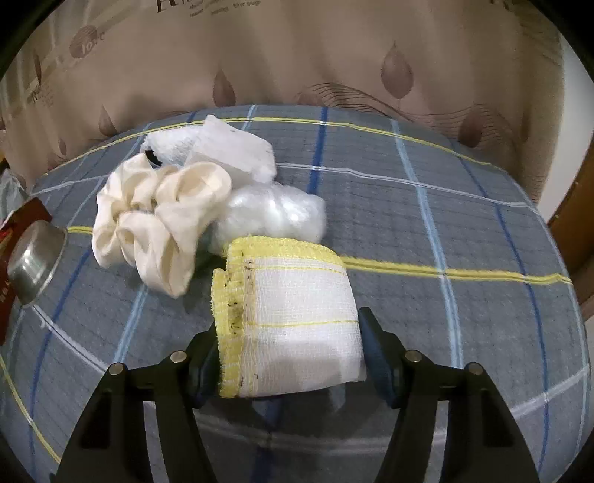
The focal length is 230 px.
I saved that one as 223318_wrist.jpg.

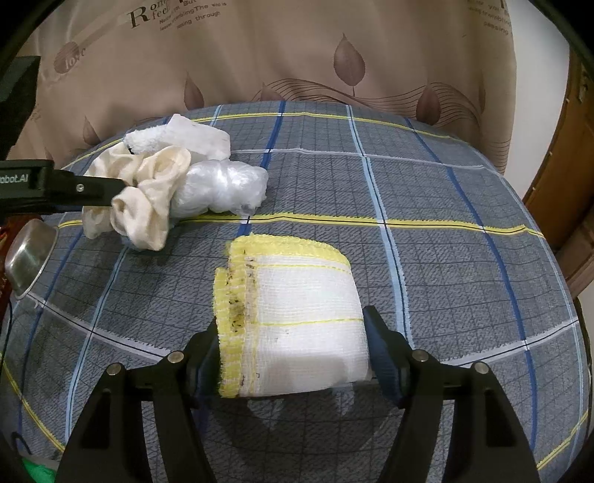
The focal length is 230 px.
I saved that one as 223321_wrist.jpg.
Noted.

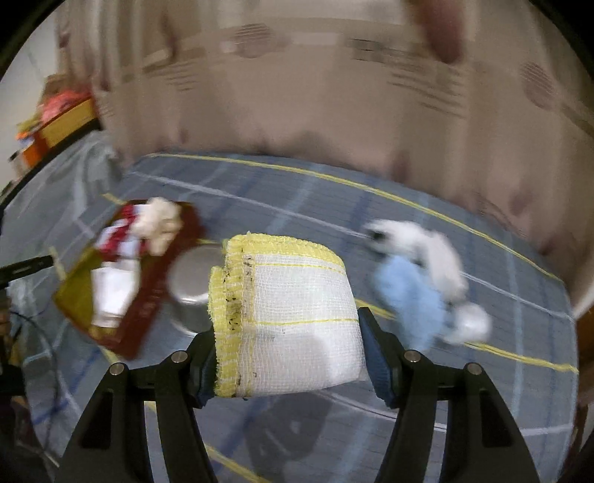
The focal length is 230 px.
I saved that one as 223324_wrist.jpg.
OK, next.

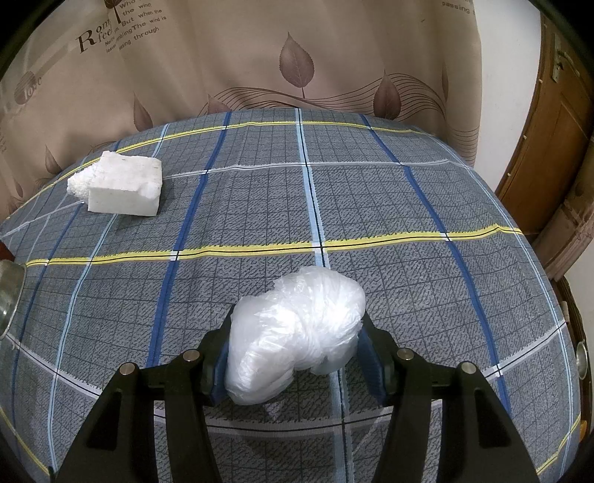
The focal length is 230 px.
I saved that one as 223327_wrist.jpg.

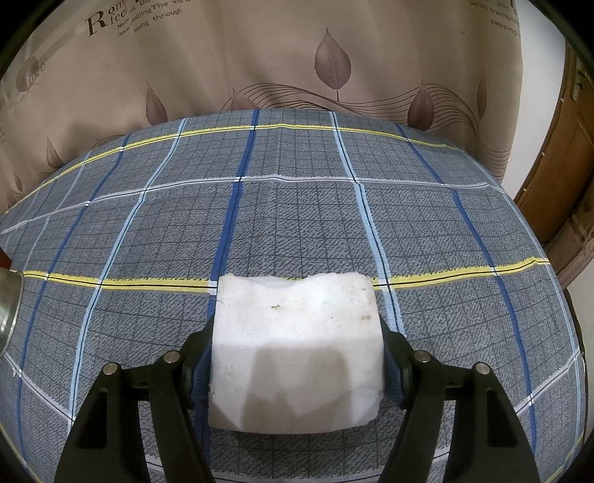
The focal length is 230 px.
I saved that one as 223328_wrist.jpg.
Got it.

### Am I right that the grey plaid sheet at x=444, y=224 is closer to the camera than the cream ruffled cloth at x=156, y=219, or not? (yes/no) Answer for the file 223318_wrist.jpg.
No.

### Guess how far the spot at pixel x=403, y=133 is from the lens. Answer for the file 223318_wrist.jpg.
Approx. 26.9 cm.

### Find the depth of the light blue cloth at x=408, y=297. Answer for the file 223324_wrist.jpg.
Approx. 22.5 cm.

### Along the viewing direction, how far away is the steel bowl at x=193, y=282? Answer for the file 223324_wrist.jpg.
Approx. 22.8 cm.

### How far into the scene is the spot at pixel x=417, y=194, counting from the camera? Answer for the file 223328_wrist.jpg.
Approx. 18.6 cm.

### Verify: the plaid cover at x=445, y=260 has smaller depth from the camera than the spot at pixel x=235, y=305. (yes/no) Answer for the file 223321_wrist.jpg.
No.

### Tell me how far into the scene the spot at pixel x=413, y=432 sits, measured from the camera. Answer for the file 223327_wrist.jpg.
Approx. 4.0 cm.

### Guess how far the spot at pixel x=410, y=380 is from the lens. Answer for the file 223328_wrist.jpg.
Approx. 6.3 cm.

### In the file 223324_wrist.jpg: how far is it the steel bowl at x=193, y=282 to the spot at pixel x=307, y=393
Approx. 16.4 cm.

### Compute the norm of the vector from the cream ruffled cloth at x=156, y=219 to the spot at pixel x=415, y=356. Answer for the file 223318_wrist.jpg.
Approx. 12.5 cm.

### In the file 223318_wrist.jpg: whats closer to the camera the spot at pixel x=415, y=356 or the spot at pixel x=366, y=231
The spot at pixel x=415, y=356.

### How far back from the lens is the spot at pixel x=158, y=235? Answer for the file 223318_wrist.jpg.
Approx. 9.0 cm.

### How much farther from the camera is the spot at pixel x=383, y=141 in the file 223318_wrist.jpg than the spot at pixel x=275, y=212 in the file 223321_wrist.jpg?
8.1 cm.

